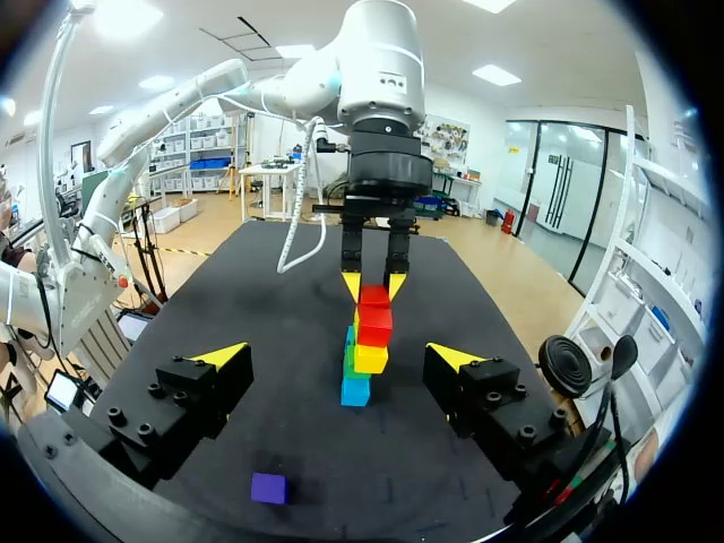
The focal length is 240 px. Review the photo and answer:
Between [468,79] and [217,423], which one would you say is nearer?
[217,423]

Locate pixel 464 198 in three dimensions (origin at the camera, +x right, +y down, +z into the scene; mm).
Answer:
(2410, -1320, 4332)

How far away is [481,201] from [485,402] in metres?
5.288

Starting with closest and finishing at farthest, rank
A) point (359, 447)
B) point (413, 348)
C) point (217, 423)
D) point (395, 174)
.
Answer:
point (217, 423)
point (395, 174)
point (359, 447)
point (413, 348)

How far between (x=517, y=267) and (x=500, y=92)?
337.7 centimetres

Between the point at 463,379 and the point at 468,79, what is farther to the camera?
the point at 468,79

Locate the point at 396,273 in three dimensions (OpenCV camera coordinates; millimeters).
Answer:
(56, 11, 262)

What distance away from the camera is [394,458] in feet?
0.617

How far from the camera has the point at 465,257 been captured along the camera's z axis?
2.554 m

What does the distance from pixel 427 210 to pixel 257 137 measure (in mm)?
3378

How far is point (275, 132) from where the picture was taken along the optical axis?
148.74 inches

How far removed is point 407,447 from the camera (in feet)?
0.658

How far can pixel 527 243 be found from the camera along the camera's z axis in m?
3.384

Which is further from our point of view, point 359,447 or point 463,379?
point 359,447

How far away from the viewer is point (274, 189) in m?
3.896

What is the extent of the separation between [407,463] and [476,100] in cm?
528.3

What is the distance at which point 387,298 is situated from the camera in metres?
0.257

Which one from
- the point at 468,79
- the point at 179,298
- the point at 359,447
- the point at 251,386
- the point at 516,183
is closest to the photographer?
the point at 359,447

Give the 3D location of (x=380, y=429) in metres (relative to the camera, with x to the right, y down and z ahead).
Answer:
(0.039, 0.190, 0.223)

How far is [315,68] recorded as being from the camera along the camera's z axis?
22.3 centimetres

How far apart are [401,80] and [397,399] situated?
0.359 m

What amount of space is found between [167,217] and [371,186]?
3210 millimetres

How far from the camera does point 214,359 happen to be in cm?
7.9
